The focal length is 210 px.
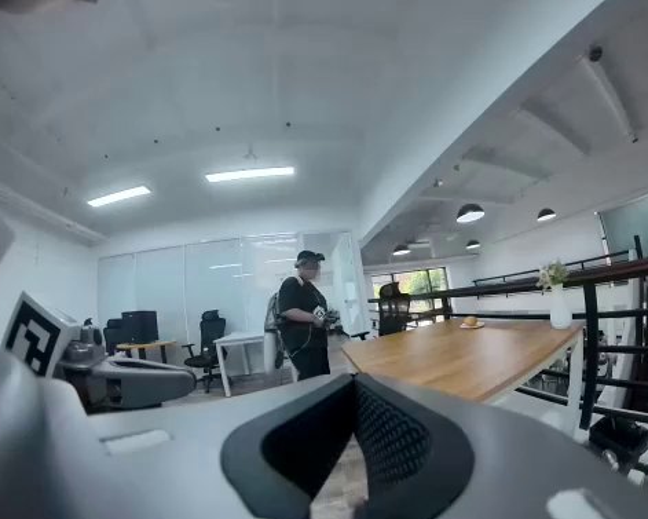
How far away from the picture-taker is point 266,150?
3.44 meters

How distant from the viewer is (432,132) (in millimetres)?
1611

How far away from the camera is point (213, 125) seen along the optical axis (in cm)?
279.3

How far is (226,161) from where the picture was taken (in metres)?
3.55

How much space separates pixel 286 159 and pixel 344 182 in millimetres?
1319

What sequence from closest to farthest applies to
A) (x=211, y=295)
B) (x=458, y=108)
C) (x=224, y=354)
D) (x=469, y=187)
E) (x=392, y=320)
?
(x=458, y=108) → (x=392, y=320) → (x=224, y=354) → (x=211, y=295) → (x=469, y=187)

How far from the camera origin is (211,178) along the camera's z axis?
2.74 metres

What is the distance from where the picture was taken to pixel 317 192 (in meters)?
4.21

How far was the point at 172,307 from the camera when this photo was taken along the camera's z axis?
11.324 feet

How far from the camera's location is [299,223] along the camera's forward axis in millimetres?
4055

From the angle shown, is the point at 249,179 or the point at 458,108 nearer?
the point at 458,108

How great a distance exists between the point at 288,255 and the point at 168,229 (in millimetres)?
2514

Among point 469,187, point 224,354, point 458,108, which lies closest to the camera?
point 458,108

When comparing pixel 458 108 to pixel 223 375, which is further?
pixel 223 375

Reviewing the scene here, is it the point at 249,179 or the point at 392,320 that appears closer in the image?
the point at 392,320

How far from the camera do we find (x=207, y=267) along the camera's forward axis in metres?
3.68

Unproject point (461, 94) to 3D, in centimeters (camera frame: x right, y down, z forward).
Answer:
(101.6, -132.8, 116.5)

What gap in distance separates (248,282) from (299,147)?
256.5 centimetres

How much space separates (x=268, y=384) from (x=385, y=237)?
5813 millimetres

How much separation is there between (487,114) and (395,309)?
2003 millimetres

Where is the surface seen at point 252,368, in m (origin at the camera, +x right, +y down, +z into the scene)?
(-1.310, 1.892, 3.349)

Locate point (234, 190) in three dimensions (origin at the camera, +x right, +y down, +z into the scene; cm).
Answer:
(-180.7, -137.8, 399.5)

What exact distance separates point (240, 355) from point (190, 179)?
3.50 meters
